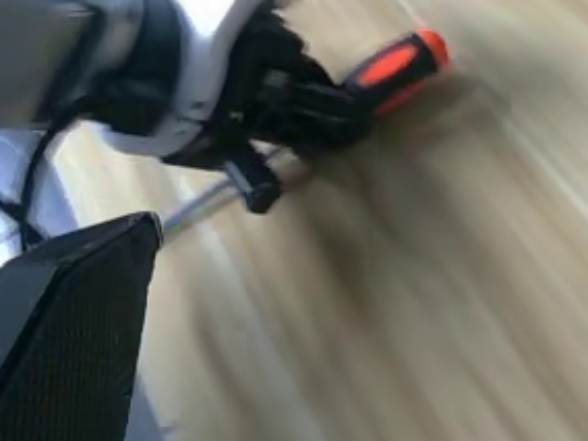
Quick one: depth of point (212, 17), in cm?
Depth: 26.7 cm.

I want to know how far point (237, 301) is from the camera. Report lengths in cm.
The camera is 34.7 cm from point (237, 301).

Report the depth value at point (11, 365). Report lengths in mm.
I'd estimate 71 mm.

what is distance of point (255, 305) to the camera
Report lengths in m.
It's roughly 0.344 m from the lens.

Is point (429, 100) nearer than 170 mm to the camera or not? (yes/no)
No.

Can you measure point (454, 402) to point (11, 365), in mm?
approx 256 mm

